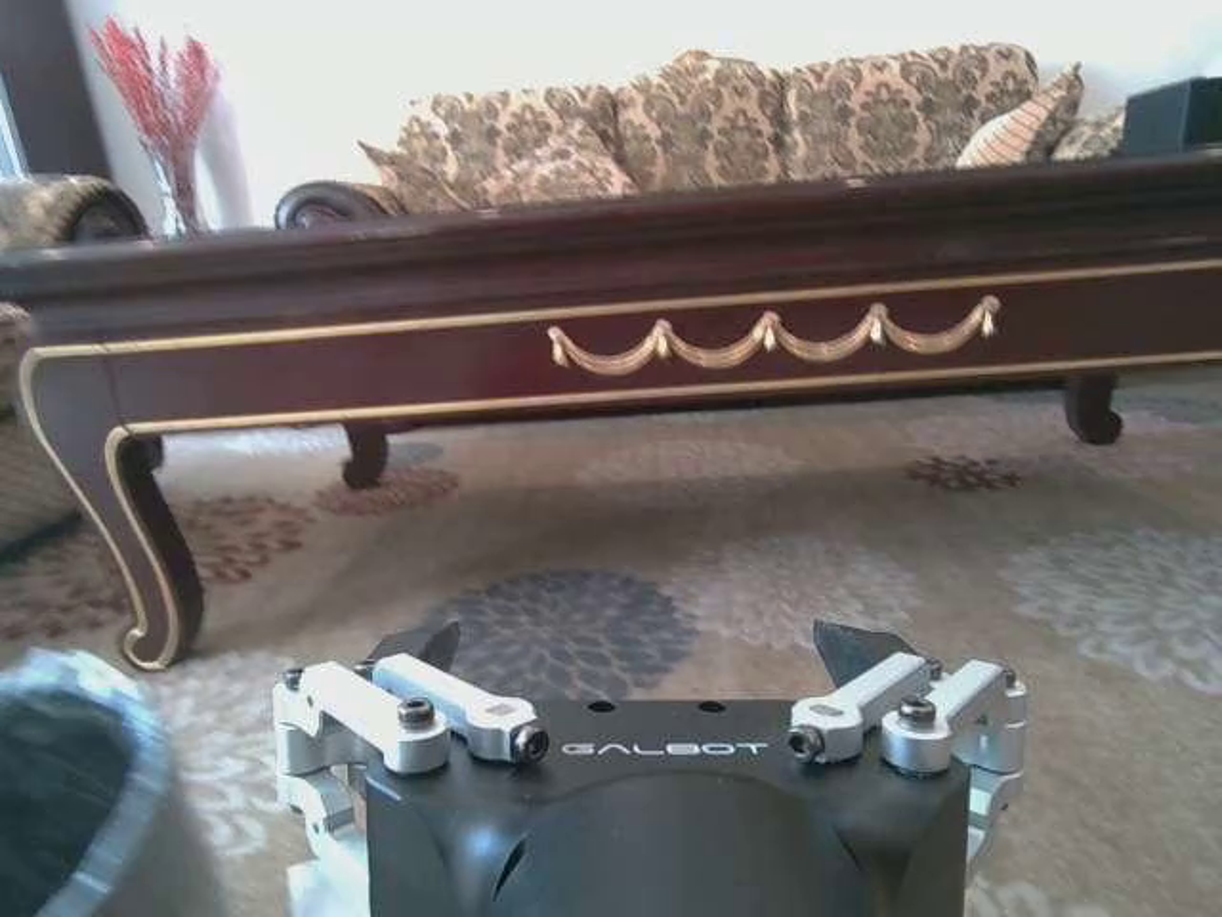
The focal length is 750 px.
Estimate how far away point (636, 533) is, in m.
1.233
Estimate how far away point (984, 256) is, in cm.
72.5
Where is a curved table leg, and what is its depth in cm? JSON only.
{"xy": [104, 463], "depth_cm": 85.4}
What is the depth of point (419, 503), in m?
1.460
